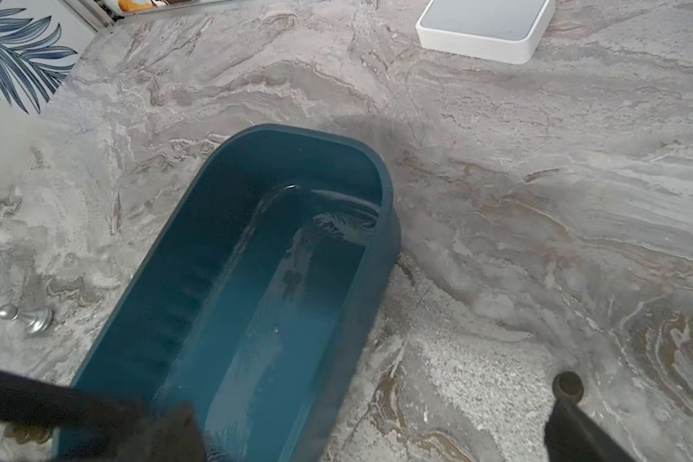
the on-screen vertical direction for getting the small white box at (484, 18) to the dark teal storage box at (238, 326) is down
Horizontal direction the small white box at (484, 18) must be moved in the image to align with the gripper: left.
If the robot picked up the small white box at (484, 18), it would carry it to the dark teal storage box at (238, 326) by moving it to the left in the frame.
